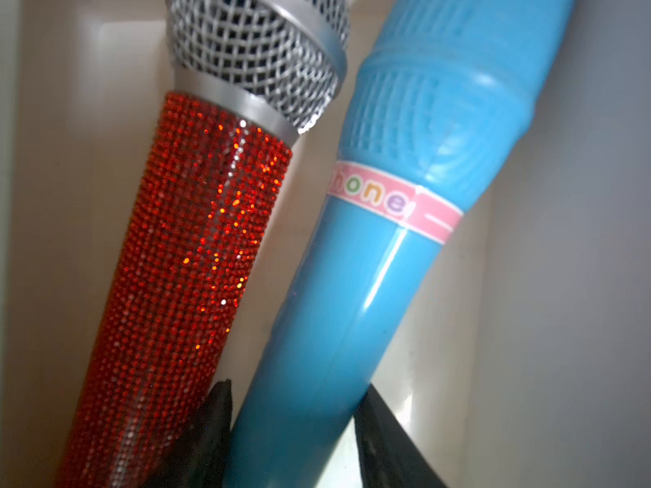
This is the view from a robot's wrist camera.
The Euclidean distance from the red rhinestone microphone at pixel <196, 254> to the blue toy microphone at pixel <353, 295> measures 4 centimeters.
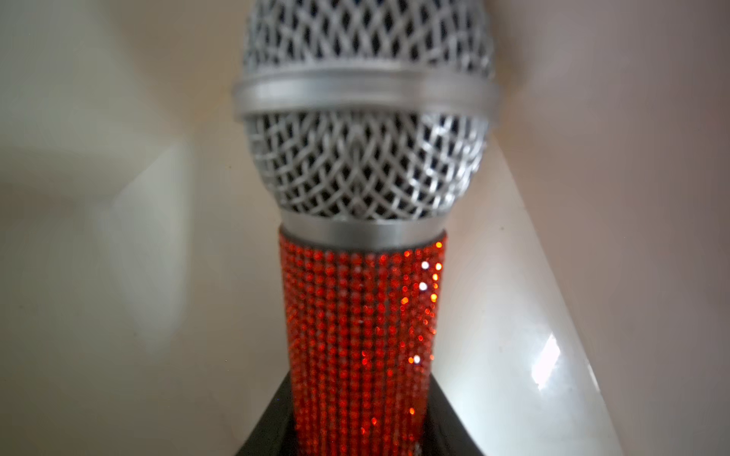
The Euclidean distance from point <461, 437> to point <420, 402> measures 1 centimeter.
